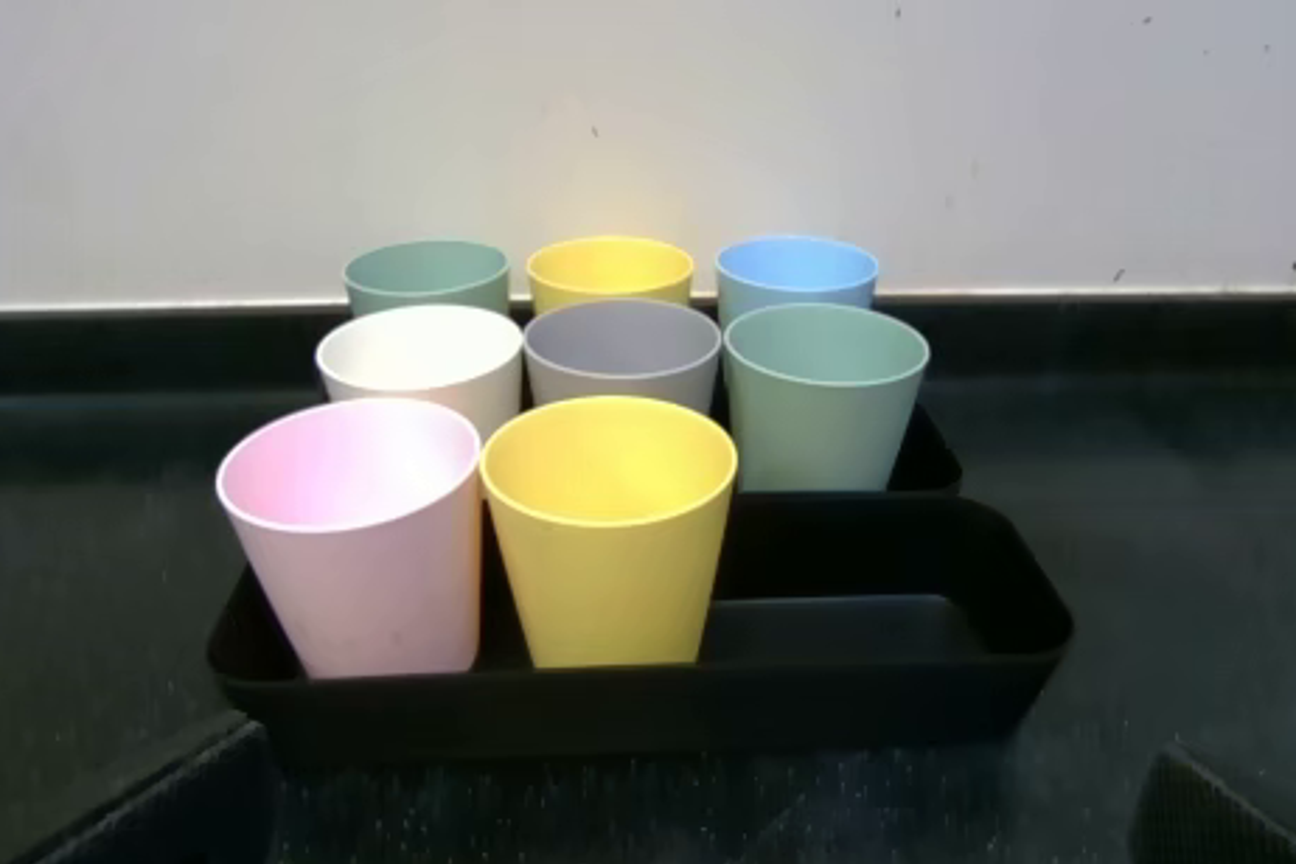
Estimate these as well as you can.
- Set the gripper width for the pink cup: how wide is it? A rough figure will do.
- Roughly 63 mm
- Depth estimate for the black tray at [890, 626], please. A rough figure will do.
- Roughly 331 mm
